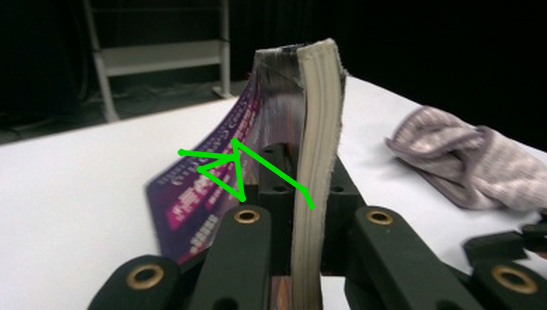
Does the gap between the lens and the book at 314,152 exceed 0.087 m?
no

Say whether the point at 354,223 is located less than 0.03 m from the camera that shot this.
no

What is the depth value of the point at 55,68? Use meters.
1.368 m

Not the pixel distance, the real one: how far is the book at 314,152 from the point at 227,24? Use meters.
1.941 m

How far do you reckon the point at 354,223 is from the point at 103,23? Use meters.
1.864 m

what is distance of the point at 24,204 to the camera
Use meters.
0.281 m

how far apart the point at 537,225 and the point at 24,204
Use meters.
0.446 m

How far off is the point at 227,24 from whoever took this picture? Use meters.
1.818 m

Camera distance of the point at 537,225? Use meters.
0.243 m

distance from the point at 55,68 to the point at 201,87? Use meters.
0.960 m

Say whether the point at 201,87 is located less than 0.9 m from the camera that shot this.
no

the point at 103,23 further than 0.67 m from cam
yes

